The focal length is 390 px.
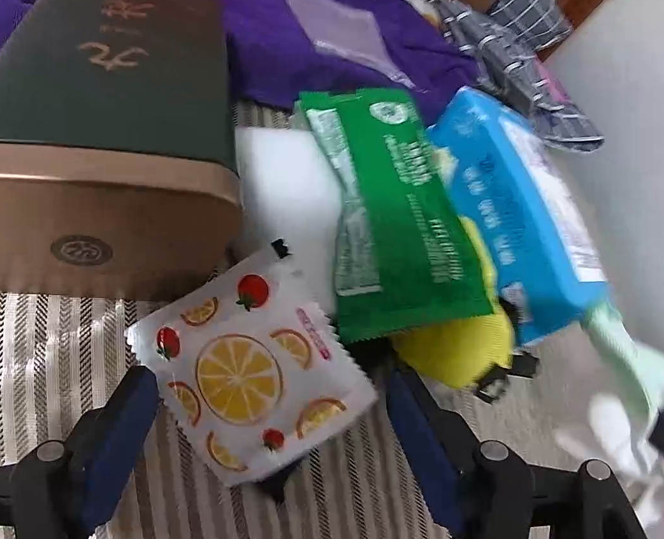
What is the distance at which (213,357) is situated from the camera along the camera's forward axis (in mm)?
115

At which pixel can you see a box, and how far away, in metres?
[100, 128], 0.074 metres

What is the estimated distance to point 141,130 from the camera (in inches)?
3.13

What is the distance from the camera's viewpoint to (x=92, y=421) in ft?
0.24

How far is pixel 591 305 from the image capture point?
7.13 inches

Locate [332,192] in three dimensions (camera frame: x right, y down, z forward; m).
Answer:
(0.001, -0.030, 0.151)

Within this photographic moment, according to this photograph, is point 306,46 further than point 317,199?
Yes

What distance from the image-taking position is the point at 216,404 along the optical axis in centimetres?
11.3

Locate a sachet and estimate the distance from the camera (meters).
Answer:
(253,376), 0.114 meters

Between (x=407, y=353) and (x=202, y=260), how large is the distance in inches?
3.29

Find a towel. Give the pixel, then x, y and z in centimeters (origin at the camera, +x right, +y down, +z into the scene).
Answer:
(266, 0), at (-4.4, -21.5, 25.7)

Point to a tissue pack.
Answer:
(513, 211)

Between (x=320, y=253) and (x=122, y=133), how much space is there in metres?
0.08

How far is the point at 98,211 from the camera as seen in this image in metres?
0.08

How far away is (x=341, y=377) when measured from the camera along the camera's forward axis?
117mm

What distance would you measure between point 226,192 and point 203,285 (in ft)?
0.15

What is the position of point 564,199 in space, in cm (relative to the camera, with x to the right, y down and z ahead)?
(15.7, -4.6, 22.5)

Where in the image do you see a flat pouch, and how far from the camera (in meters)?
(392, 217), 0.139 meters

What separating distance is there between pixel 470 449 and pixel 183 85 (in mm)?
116

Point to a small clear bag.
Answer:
(341, 26)

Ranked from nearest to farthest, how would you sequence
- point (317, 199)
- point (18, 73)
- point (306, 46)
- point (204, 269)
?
point (18, 73) → point (204, 269) → point (317, 199) → point (306, 46)

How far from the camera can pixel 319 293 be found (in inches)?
4.96

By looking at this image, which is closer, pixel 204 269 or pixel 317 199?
pixel 204 269
